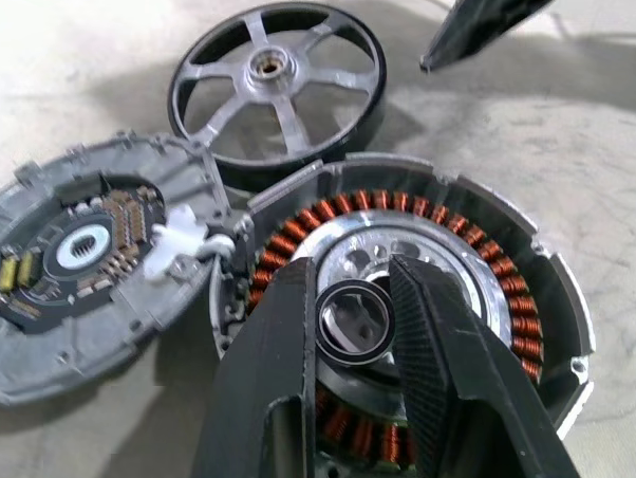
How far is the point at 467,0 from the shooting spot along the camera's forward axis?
0.12 meters

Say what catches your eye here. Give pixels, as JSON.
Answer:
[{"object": "small dark ring", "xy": [353, 320]}]

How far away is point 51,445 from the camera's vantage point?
0.10 m

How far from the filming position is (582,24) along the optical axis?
0.25 metres

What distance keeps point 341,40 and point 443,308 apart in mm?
164

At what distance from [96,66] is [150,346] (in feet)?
0.47

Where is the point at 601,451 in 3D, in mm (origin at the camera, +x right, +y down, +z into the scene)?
(75, 56, 109)

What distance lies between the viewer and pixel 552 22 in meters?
0.24

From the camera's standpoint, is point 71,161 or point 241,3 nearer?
point 71,161

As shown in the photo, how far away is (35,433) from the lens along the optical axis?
10.0 cm

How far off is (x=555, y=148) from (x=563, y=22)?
0.400 feet

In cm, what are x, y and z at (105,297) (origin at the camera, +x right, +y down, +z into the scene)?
(-5.3, 1.5, 10.3)

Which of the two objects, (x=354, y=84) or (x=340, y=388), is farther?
(x=354, y=84)

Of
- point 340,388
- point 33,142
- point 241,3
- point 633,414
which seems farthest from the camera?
point 241,3

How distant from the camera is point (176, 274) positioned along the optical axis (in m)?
0.10

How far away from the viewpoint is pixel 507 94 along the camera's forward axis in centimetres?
19.7

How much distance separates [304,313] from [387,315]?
0.107 feet

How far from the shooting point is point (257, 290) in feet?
0.35
